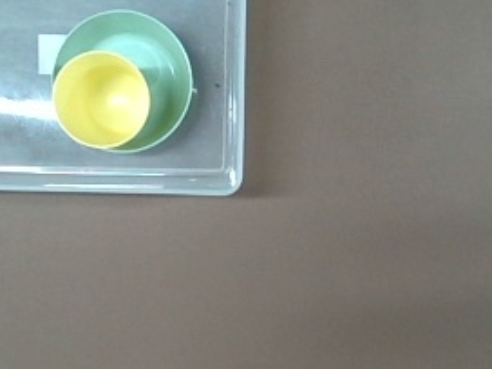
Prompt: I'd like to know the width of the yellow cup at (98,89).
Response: Around 7 centimeters

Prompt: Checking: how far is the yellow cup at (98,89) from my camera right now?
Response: Around 56 centimeters

